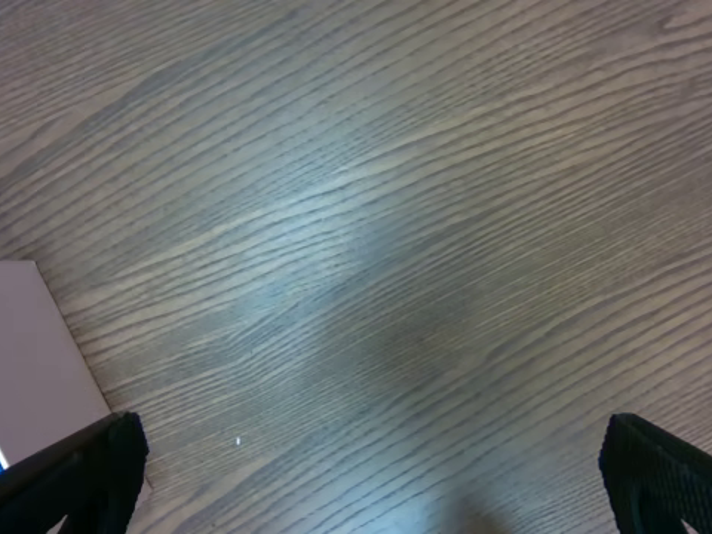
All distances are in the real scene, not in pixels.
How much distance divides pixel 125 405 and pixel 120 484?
29.0 centimetres

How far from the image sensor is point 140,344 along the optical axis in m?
0.35

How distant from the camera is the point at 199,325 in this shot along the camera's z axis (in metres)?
0.35

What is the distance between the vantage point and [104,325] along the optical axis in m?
0.35

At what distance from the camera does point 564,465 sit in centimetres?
35.0

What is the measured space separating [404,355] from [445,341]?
32 mm

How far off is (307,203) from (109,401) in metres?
0.20

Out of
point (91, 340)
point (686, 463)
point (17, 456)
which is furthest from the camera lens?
point (91, 340)

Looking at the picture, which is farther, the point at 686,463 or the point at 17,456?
the point at 17,456

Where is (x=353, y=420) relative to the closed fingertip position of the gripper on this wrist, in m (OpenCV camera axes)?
(-0.003, 0.076, 0.253)

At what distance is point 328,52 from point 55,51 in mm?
195

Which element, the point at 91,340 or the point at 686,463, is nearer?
the point at 686,463

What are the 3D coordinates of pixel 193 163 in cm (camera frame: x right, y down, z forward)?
(-11.6, -7.4, 34.7)

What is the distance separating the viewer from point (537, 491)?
35.0cm

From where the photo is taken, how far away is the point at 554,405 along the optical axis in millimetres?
350

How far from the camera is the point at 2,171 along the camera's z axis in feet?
1.13

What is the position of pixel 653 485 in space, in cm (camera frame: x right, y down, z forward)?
(4.8, 3.6, 7.7)

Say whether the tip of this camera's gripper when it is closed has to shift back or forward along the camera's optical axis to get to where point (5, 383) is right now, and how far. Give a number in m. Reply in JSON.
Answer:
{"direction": "forward", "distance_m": 0.169}

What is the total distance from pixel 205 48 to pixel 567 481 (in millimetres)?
412

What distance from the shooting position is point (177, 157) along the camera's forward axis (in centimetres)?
34.6

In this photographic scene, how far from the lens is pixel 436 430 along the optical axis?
1.145ft

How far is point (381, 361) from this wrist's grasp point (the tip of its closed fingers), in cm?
25.6

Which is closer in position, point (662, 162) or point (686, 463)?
point (686, 463)

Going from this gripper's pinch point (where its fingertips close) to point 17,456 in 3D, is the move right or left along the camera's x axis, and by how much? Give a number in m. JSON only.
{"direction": "left", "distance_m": 0.176}

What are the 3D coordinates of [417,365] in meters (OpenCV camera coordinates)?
(0.045, 0.071, 0.349)

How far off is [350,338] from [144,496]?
0.18 m

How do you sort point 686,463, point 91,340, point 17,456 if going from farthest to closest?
point 91,340
point 17,456
point 686,463
